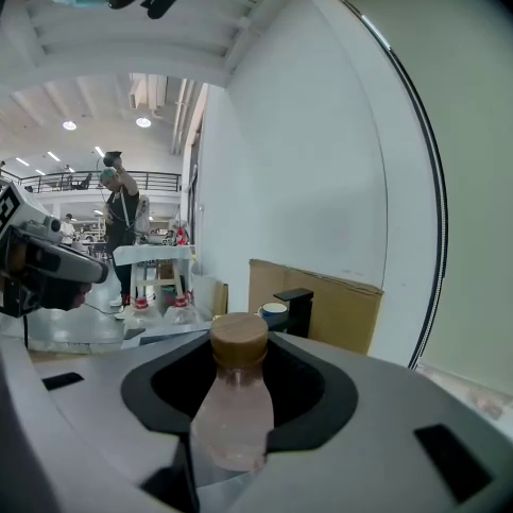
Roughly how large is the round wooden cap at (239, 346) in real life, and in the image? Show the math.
Physical size ≈ 3.5 cm
Edge pixels: (239, 312), (239, 368)
Size in pixels = 368 - 312 = 56 px
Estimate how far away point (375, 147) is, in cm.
27.3
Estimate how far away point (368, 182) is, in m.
0.309
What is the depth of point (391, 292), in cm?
26.0
